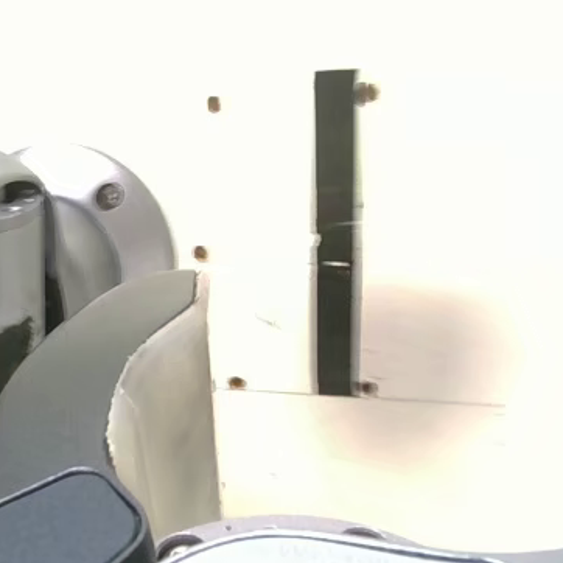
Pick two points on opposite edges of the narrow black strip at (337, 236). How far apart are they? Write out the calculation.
Actual size ≈ 14.8 cm
Opposite edges: (336, 70), (338, 394)
Size in the image = √((338 − 336)² + (394 − 70)²) = 324 px
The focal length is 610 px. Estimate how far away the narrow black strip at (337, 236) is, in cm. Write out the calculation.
Depth = focal length × actual size ÷ size in the image = 610 × 14.8 ÷ 324 = 27.9 cm
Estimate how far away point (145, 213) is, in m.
0.273
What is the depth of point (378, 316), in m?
0.280
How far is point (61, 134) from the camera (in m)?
0.278
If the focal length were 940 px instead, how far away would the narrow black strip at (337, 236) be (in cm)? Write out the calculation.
Depth = focal length × actual size ÷ size in the image = 940 × 14.8 ÷ 324 = 42.9 cm
